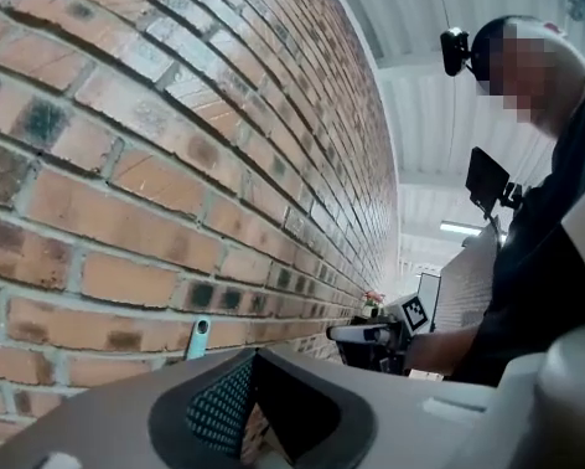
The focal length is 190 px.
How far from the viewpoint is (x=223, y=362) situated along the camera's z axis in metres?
0.08

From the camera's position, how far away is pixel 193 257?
215mm

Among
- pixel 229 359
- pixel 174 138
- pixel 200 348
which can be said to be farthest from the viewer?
pixel 200 348

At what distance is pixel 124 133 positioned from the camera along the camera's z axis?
0.13m

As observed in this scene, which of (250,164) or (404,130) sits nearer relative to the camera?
(250,164)

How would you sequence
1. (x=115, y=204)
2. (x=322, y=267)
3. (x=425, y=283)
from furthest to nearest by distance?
(x=425, y=283), (x=322, y=267), (x=115, y=204)

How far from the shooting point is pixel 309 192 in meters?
0.44

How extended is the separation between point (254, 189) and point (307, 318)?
0.41 m

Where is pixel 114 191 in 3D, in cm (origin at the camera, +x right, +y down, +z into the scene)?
(-17.0, -4.8, 13.2)

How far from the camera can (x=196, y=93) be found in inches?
7.54

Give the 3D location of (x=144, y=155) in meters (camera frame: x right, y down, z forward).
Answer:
(-0.150, -0.089, 0.153)

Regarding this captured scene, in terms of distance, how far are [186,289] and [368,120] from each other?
1.04 m

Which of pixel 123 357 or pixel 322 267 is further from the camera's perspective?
pixel 322 267

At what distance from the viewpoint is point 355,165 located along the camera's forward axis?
0.70 metres

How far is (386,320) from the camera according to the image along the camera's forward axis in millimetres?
316

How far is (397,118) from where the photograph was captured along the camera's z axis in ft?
5.62

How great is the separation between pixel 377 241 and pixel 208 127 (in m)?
1.33

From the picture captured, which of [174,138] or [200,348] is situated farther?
[200,348]

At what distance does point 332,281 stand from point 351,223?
0.24 metres

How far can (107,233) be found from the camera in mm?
129

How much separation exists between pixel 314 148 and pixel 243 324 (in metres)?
0.41

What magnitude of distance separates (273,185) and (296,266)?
7.68 inches

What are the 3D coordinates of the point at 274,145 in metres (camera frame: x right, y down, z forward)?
(-0.028, -0.159, 0.323)
